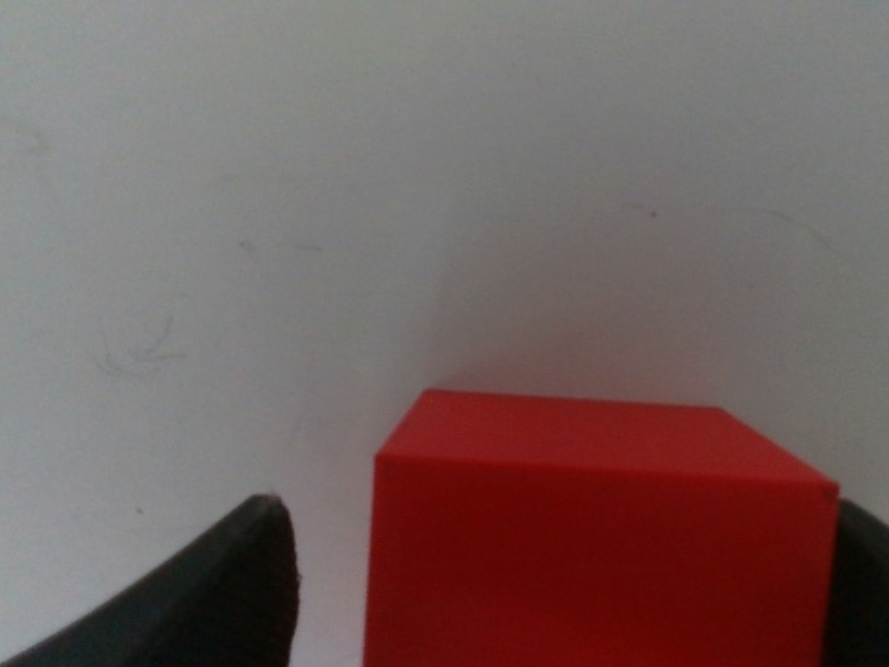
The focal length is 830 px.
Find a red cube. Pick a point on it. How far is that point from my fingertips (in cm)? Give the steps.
Where the fingertips would meet: at (541, 563), depth ≈ 11.9 cm
Red cube: at (602, 534), depth ≈ 9.5 cm
Forward = object depth − fingertip depth = 9.5 − 11.9 = -2.4 cm
Right of the fingertips ≈ 0.5 cm
Down from the fingertips ≈ -1.0 cm
Total distance = √(forward² + right² + down²) = √((-2.4)² + 0.5² + (-1.0)²) = 2.6 cm
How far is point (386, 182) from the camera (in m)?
0.136
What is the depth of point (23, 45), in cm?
13.6
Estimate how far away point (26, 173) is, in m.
0.136
